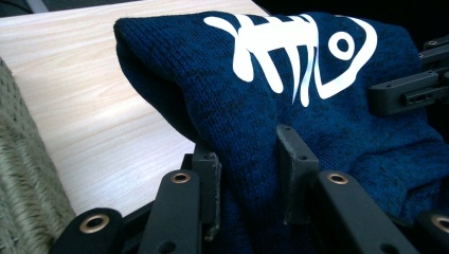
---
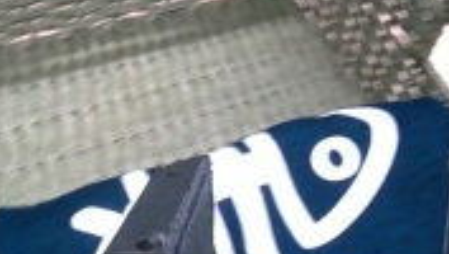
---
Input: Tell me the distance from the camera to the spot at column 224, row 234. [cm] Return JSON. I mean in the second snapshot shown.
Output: {"answer_cm": 22.3}
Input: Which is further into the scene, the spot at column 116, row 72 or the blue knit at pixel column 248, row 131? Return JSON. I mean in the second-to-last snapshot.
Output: {"answer": "spot at column 116, row 72"}
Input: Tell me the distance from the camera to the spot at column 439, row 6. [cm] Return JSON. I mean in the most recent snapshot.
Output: {"answer_cm": 24.4}
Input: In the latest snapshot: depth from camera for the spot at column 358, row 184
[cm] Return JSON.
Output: {"answer_cm": 24.1}
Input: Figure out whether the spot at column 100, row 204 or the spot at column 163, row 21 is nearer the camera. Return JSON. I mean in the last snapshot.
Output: {"answer": "spot at column 100, row 204"}
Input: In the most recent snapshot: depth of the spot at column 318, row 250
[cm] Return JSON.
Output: {"answer_cm": 22.7}
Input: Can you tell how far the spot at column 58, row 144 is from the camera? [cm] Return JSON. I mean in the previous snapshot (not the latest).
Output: {"answer_cm": 24.4}
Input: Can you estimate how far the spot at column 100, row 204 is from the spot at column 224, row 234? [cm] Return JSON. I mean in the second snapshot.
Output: {"answer_cm": 5.2}
